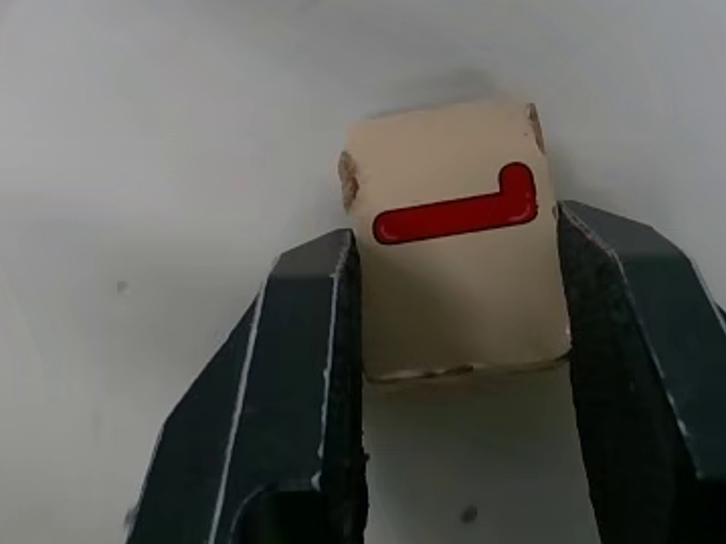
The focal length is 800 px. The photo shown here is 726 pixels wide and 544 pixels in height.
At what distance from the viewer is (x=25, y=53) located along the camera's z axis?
119mm

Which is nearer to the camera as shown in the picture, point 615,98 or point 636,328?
point 636,328

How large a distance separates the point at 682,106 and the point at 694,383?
6.2 cm

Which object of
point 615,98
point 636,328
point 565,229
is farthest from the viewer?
point 615,98

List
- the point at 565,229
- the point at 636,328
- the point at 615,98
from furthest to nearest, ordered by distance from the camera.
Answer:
the point at 615,98, the point at 565,229, the point at 636,328

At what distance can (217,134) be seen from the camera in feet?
0.37

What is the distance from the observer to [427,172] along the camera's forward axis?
100mm

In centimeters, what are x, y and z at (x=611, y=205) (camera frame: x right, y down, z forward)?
(3.5, -0.9, 10.9)

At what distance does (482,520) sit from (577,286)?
0.096ft

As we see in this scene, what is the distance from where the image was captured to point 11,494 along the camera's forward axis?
10.0cm

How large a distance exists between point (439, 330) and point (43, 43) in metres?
0.08

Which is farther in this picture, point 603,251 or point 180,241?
point 180,241

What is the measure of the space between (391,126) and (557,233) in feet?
0.08

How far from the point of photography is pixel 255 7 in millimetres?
121

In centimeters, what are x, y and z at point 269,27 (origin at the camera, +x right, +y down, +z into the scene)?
(-1.4, -3.8, 11.9)

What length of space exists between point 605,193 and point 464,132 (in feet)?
0.08

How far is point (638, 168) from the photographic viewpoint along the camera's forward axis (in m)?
0.11

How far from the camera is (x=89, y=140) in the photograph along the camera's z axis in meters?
0.11

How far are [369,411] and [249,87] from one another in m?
0.05

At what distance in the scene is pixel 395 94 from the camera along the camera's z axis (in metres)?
0.12

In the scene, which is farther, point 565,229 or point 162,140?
point 162,140

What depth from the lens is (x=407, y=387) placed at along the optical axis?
0.321 ft

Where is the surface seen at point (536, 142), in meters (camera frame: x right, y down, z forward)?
(0.022, -0.017, 0.100)
